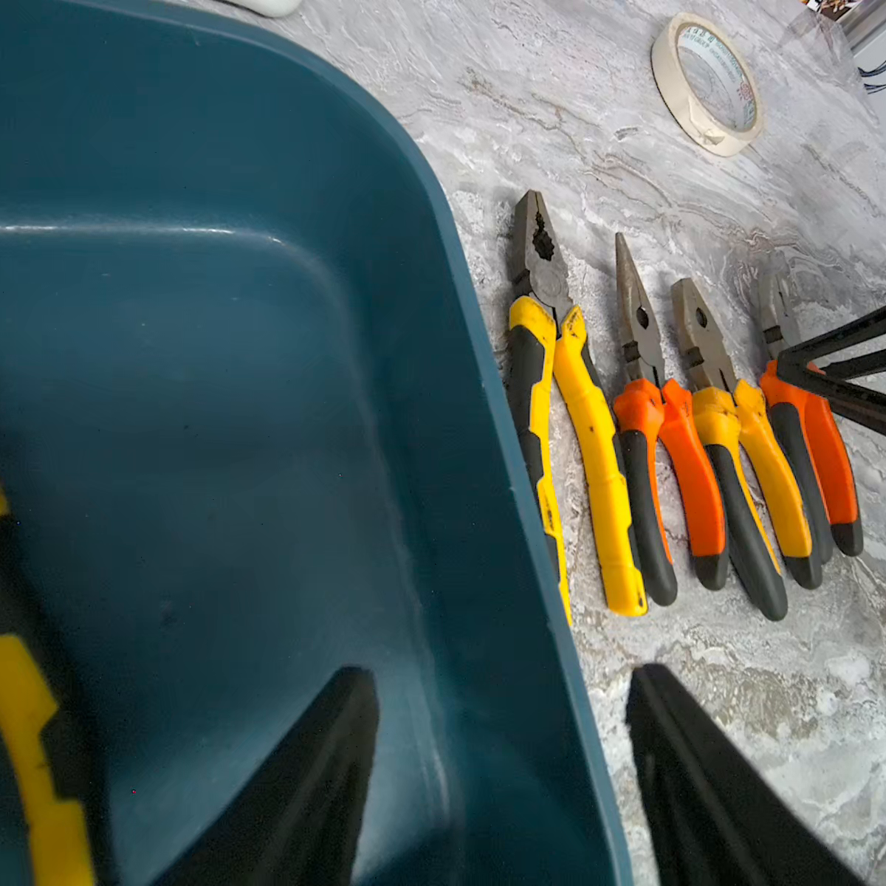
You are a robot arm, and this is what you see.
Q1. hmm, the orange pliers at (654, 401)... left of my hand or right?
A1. Right

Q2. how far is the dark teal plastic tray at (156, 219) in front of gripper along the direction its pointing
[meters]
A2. 0.098m

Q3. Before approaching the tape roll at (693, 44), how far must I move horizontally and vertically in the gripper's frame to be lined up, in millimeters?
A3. 137mm to the right; 153mm up

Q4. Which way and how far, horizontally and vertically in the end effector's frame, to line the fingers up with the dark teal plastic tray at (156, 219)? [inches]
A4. 4.2in to the left; 2.8in up

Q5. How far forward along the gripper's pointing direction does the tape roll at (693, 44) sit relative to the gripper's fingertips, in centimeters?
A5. 37.1cm

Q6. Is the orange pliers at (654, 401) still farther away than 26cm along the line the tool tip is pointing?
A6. No

